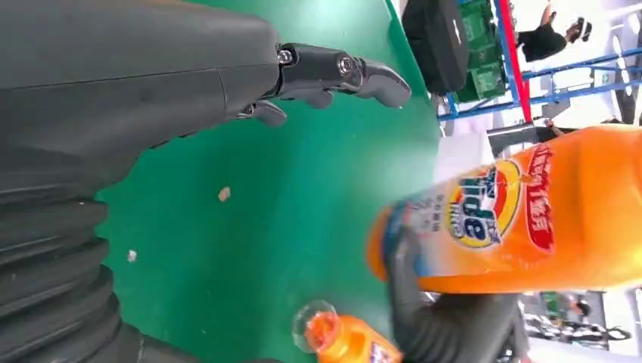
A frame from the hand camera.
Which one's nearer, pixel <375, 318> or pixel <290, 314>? pixel <290, 314>
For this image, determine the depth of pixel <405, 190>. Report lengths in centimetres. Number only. 70.9
